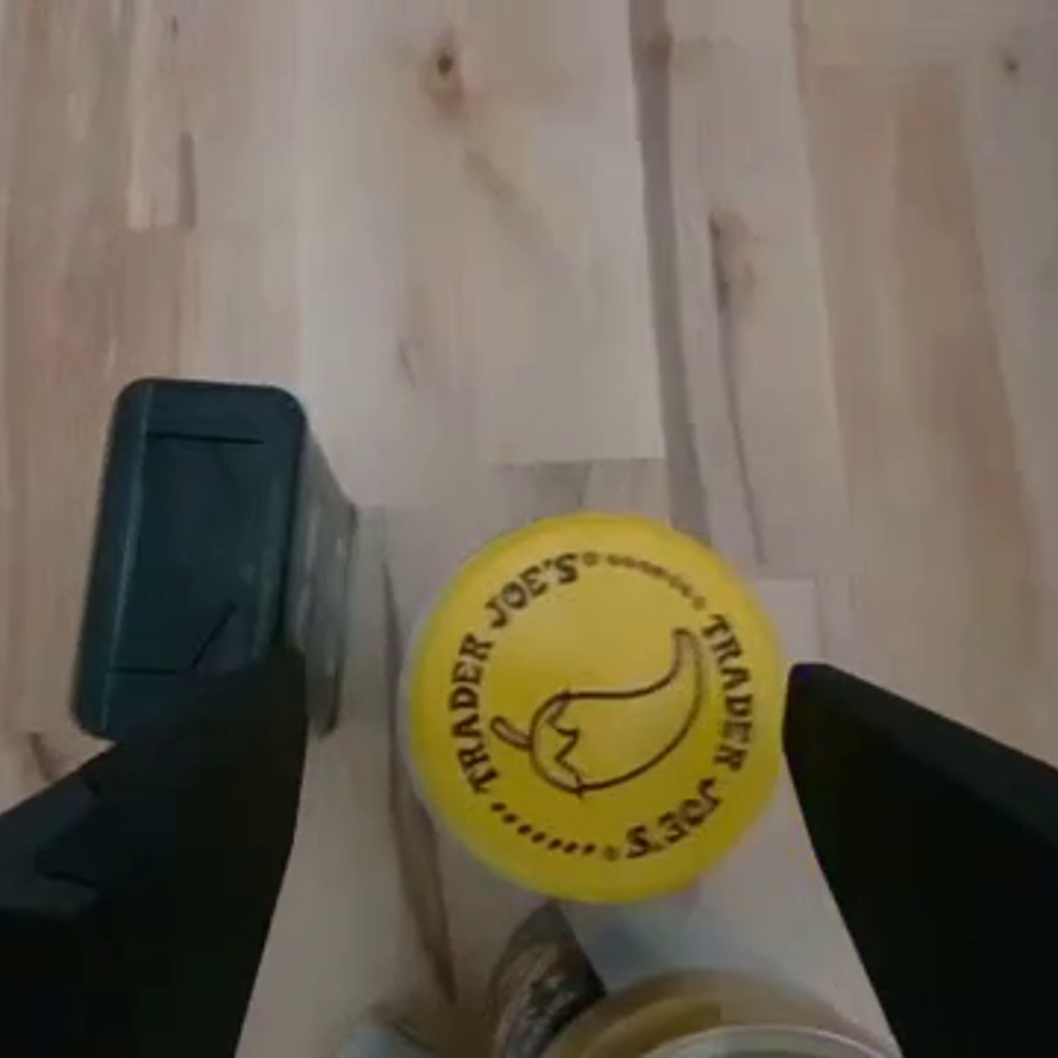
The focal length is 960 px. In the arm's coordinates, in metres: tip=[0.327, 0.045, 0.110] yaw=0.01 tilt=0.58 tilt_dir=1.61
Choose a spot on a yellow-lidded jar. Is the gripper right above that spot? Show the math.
Yellow-lidded jar: at (598, 700)
Where the gripper would land: (550, 701)
Error right in the picture ≈ 0.006 m
Error up in the picture ≈ 0.000 m
Picture right, in the arm's axes = (cos(yaw), sin(yaw)) = (cos(0.01), sin(0.01)) = (1.000, 0.010)
Picture up, in the arm's axes = (-sin(yaw), cos(yaw)) = (-0.010, 1.000)
Move = error right × picture right + error up × picture up = 0.006 × (1.000, 0.010) + 0.000 × (-0.010, 1.000) = (0.006, 0.000) m
New position = tip + move = (0.327, 0.045) + (0.006, 0.000) = (0.333, 0.045) m
Length of the move = √(0.006² + 0.000²) = 0.006 m
Lined up (within 0.02 m)? 0.006 < 0.02, so yes
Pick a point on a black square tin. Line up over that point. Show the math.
Black square tin: at (201, 545)
Where the gripper would land: (550, 701)
Error right in the picture ≈ -0.052 m
Error up in the picture ≈ 0.026 m
Picture right, in the arm's axes = (cos(yaw), sin(yaw)) = (cos(0.01), sin(0.01)) = (1.000, 0.010)
Picture up, in the arm's axes = (-sin(yaw), cos(yaw)) = (-0.010, 1.000)
Move = error right × picture right + error up × picture up = -0.052 × (1.000, 0.010) + 0.026 × (-0.010, 1.000) = (-0.052, 0.025) m
New position = tip + move = (0.327, 0.045) + (-0.052, 0.025) = (0.275, 0.070) m
Length of the move = √((-0.052)² + 0.025²) = 0.058 m
Lined up before the move (within 0.02 m)? 0.058 ≥ 0.02, so no
